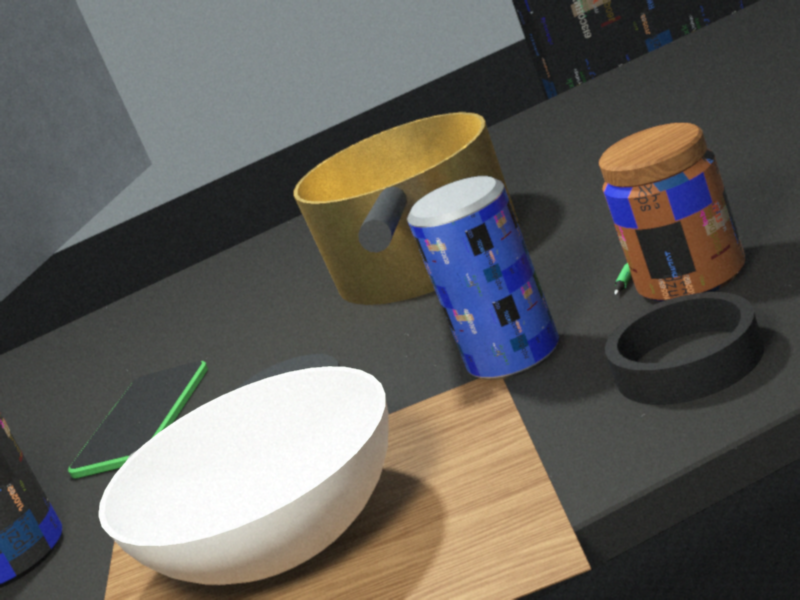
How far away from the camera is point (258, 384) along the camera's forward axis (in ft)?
2.84

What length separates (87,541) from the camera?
901 mm

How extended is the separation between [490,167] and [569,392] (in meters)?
0.30

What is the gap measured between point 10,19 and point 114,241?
103.7cm

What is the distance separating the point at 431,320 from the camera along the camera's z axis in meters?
1.02

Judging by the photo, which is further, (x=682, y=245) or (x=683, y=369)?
(x=682, y=245)

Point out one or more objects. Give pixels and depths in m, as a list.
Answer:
- phone [138, 418]: 1.042 m
- can [484, 278]: 0.855 m

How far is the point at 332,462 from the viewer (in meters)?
0.84

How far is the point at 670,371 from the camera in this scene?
2.528 ft

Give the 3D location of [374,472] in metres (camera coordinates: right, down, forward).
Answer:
(-0.014, 0.096, 0.752)

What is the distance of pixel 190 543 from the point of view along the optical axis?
710 mm

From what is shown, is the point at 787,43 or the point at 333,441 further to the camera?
the point at 787,43

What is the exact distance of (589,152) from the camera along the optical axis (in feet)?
4.08

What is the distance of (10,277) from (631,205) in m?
4.40

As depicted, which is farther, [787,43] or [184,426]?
[787,43]

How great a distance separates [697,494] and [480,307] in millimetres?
204

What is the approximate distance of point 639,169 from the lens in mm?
857

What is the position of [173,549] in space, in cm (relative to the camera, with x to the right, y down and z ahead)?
(-12.1, 13.3, 71.6)
